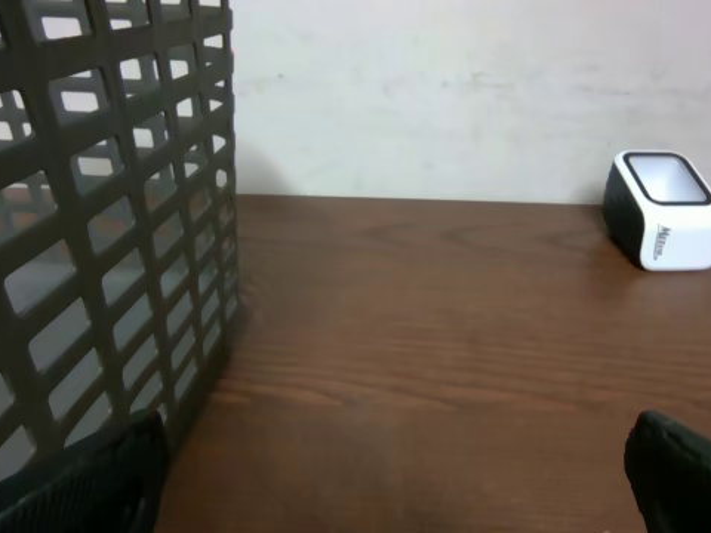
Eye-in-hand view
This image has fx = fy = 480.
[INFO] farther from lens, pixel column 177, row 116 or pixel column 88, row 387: pixel column 177, row 116
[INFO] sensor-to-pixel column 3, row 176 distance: 13.5cm
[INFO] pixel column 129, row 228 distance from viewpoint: 19.5cm
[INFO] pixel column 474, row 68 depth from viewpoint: 51.2cm
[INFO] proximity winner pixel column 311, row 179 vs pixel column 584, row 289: pixel column 584, row 289
